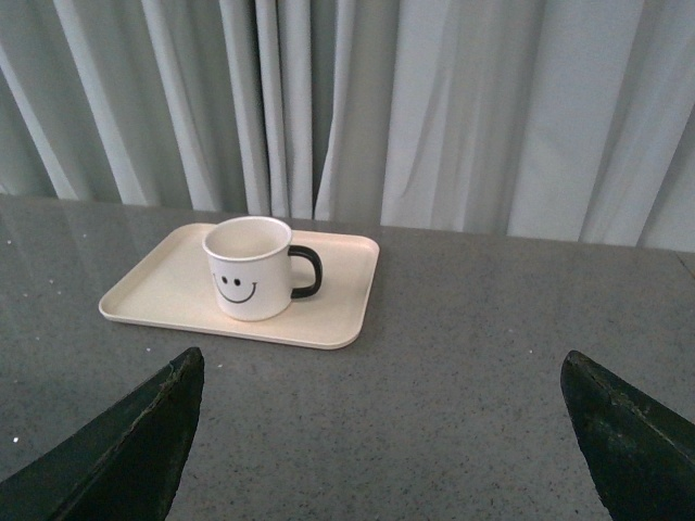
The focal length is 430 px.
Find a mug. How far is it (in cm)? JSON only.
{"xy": [251, 268], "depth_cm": 43.2}
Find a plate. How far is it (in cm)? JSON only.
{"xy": [153, 287], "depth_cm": 53.8}
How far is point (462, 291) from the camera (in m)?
0.535
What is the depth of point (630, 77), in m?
0.494
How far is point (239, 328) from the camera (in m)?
0.471
